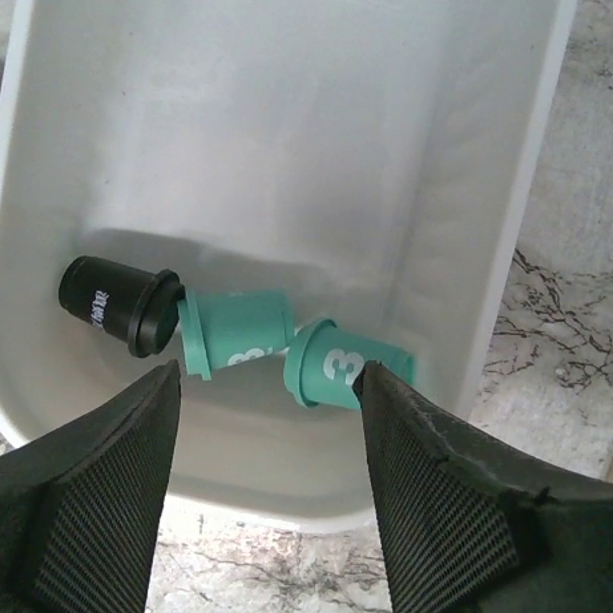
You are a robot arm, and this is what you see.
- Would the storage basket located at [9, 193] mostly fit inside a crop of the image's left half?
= yes
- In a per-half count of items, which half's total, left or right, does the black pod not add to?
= right
